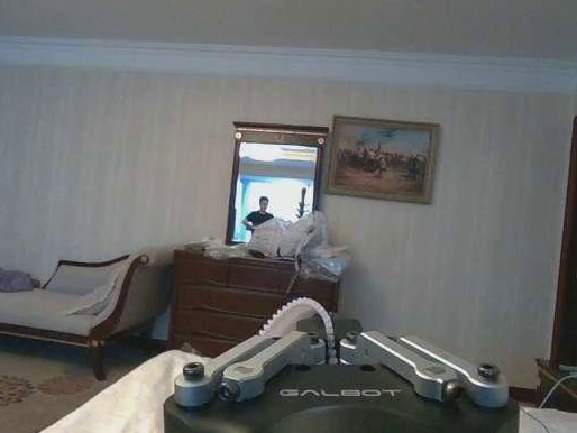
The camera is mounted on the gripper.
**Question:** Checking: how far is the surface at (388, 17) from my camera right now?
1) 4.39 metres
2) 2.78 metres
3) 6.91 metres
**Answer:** 2

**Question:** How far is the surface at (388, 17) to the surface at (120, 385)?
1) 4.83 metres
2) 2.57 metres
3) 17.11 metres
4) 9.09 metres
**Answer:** 2

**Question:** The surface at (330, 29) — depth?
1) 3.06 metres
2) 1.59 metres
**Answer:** 1

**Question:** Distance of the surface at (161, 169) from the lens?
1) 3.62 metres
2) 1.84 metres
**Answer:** 1

